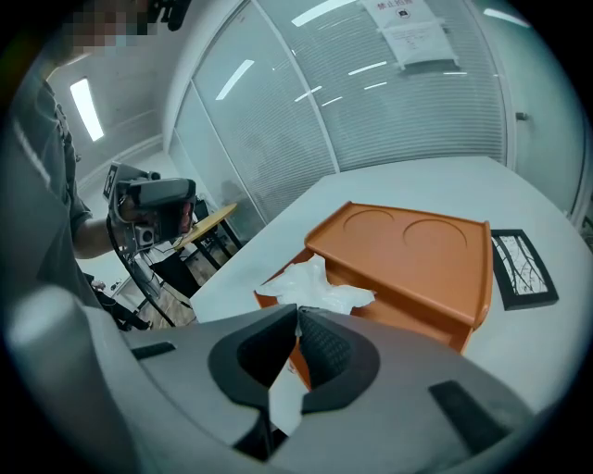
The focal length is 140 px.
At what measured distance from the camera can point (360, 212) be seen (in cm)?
24.9

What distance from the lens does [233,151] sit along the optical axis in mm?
1265

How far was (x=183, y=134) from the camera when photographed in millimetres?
1521

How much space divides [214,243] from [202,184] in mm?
1439

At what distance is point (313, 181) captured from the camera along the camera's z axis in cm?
104.5

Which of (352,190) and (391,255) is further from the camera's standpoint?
(352,190)

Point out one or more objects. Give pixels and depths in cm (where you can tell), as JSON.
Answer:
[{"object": "tissue", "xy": [315, 289]}, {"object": "box", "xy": [408, 249], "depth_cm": 14.5}, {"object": "card", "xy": [524, 269]}]

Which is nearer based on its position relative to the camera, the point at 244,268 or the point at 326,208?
the point at 244,268

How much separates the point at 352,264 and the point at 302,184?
3.433 feet

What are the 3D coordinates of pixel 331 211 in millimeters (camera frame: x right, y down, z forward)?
(116, -79, 461)

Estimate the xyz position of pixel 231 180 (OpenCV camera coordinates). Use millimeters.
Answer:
(-824, -679, 1606)

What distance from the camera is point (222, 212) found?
1.55 metres

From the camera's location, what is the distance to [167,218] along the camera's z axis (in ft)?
0.54

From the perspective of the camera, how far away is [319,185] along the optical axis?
77.5cm

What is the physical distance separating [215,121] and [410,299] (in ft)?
6.12

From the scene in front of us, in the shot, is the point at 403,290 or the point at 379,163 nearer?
the point at 403,290

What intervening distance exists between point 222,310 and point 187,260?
12.342ft

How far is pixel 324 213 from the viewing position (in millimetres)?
468
